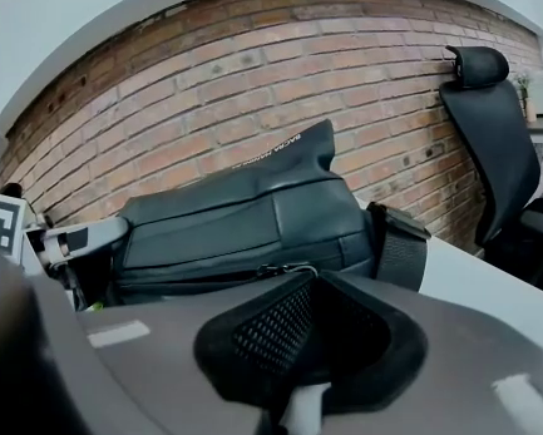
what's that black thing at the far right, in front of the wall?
an office chair with a headrest
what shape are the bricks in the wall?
long rectangles
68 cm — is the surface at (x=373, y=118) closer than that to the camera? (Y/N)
Y.
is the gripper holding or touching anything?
it doesn't look like it's holding anything, though its tips are right by the black bag's zipper.
